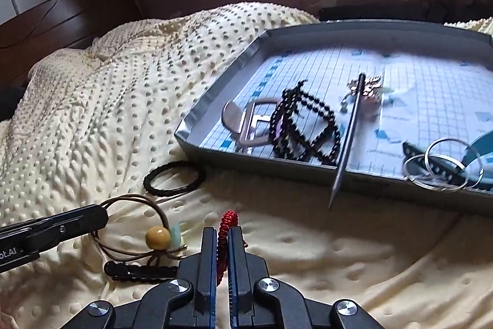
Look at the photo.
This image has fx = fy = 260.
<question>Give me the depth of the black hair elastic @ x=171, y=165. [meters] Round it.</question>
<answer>0.25m</answer>
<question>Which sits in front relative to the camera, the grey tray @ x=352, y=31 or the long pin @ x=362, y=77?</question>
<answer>the long pin</answer>
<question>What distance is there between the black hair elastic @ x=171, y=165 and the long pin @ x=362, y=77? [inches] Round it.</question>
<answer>8in</answer>
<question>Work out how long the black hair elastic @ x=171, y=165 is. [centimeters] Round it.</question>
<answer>6cm</answer>
